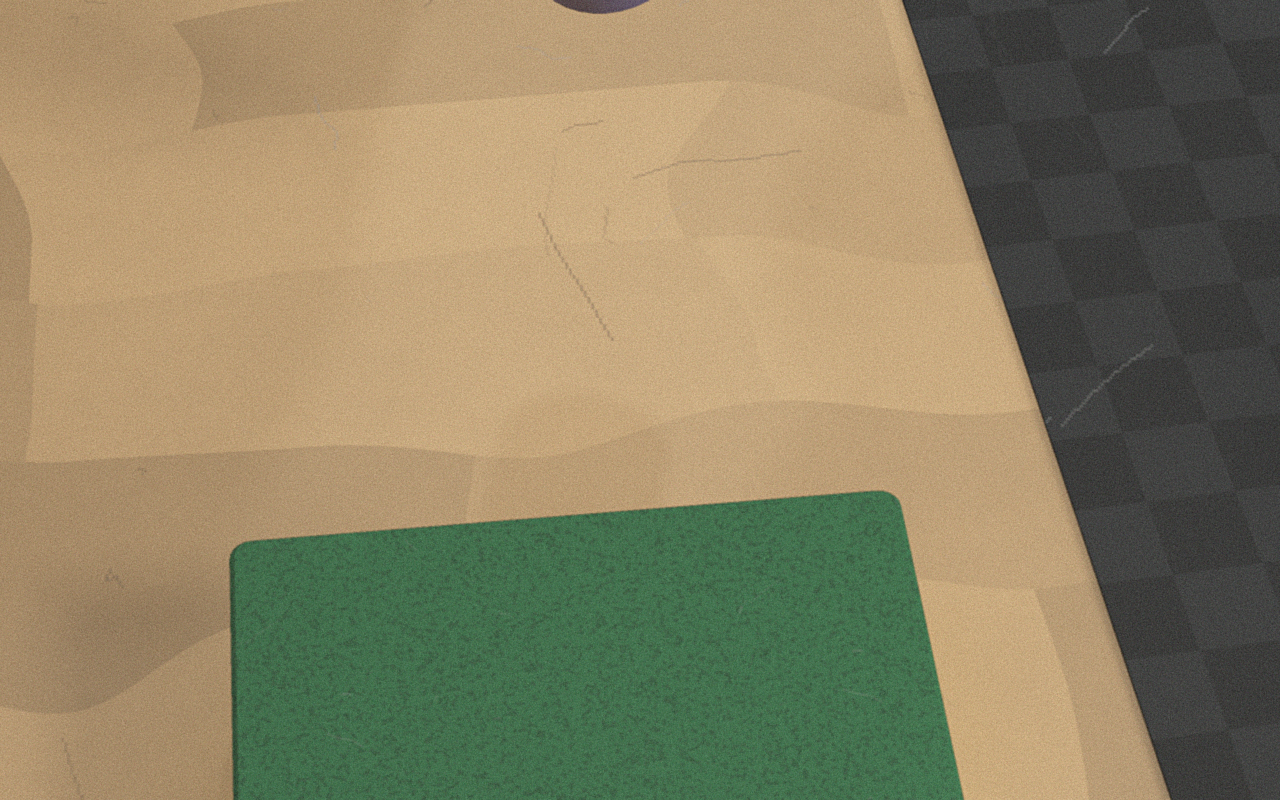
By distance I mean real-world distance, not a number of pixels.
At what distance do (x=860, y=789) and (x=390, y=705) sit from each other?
76 mm

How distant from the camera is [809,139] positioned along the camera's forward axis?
0.58 metres

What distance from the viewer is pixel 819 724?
44.5 centimetres

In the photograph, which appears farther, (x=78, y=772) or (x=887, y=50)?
(x=887, y=50)

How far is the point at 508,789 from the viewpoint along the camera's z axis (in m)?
0.44

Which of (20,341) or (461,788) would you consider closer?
(461,788)

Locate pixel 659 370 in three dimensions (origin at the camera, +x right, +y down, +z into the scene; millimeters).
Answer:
(4, -6, 536)

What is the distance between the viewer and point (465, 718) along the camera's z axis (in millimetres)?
445

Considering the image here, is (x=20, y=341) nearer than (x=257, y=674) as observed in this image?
No

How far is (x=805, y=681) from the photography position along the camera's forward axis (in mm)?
450

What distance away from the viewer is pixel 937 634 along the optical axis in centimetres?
49.6

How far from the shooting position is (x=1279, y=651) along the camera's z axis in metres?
0.49

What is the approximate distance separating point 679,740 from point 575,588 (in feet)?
0.11

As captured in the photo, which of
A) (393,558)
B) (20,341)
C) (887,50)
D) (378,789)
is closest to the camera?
(378,789)

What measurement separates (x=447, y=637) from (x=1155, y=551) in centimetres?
13.6

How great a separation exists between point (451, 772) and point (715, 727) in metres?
0.04

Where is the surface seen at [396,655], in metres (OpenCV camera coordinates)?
(-0.040, 0.041, 0.453)

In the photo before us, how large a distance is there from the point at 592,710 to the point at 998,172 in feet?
0.58

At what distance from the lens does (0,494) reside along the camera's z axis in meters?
0.52

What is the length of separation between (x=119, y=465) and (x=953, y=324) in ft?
0.53

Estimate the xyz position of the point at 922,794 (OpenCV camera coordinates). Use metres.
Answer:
(0.044, 0.062, 0.437)

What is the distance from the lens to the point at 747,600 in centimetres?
46.1

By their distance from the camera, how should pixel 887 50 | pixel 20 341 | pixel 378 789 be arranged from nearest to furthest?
1. pixel 378 789
2. pixel 20 341
3. pixel 887 50
